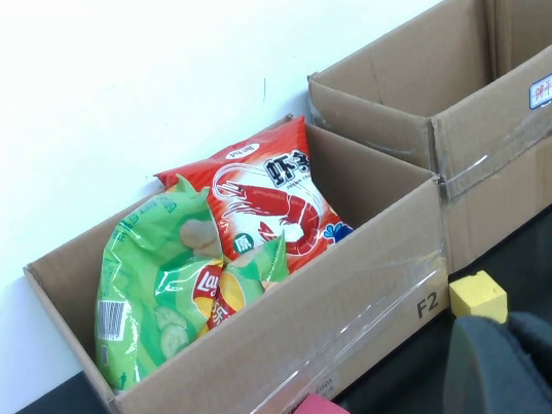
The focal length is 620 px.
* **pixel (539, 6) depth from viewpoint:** 28.4 inches
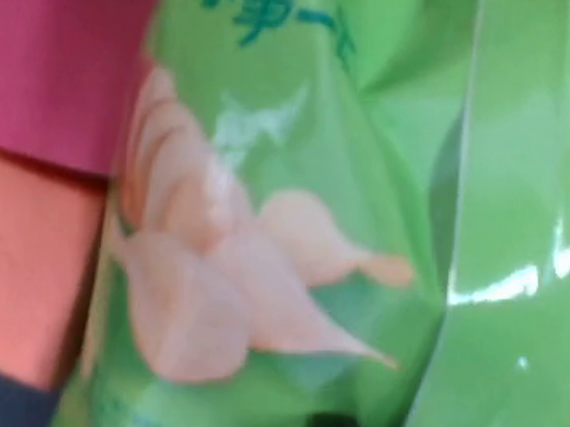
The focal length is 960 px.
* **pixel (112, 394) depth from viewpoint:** 4.8 inches
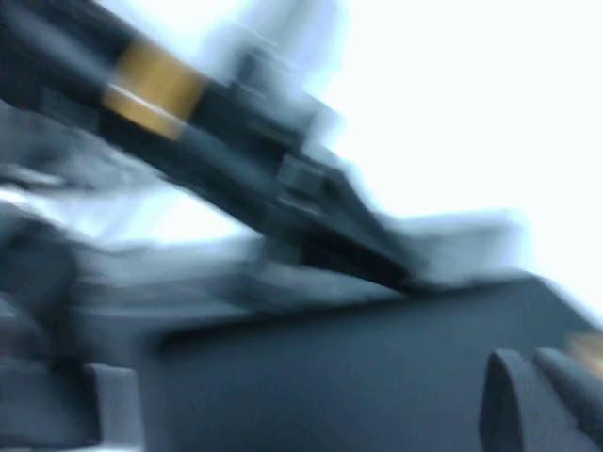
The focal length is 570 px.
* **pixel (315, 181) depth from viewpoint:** 11.3 inches
